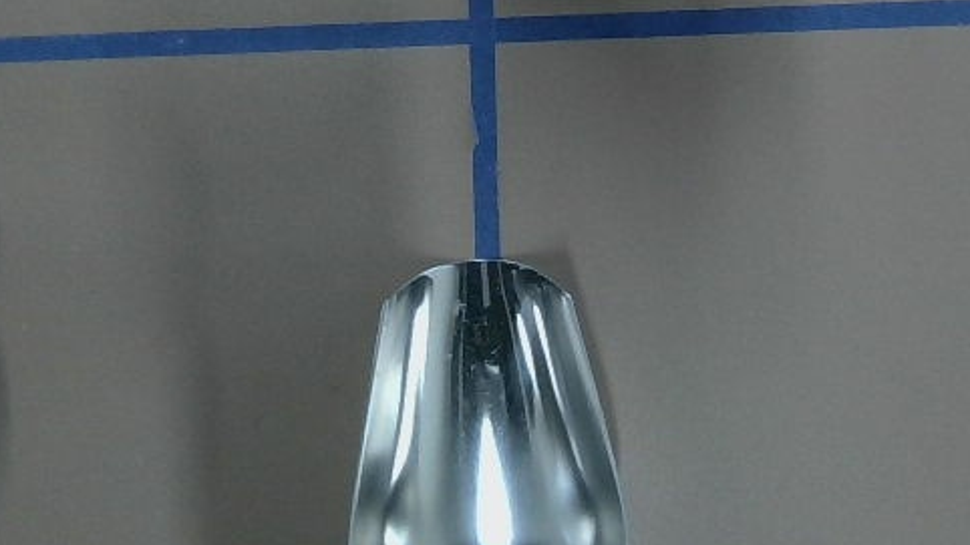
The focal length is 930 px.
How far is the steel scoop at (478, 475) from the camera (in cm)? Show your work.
True size ~ 9.5 cm
Opposite edges: (357, 475), (616, 475)
Size in the image = 616 - 357 = 259 px
Depth = focal length * true size / size in the image = 930 * 9.5 / 259 = 34.1 cm
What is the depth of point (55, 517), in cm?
37.0
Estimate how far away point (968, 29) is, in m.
0.359
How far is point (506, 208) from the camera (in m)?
0.365
